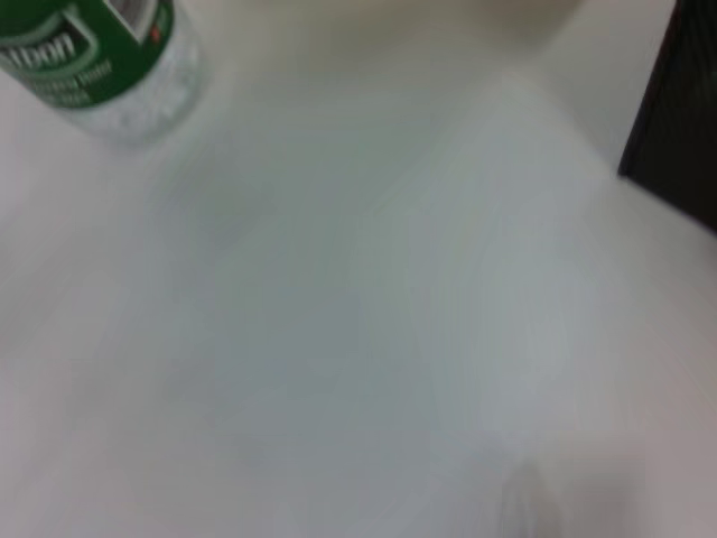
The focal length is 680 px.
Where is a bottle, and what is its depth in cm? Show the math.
Position in the image: (115, 64)
Endpoints: (8, 71), (199, 71)
Size in the image = 199 − 8 = 191 px
True size ≈ 6.4 cm
Distance = focal length × true size ÷ size in the image = 680 × 6.4 ÷ 191 = 22.8 cm
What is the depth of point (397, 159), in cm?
23.2
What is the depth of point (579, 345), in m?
0.203
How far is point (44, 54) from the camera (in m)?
0.196
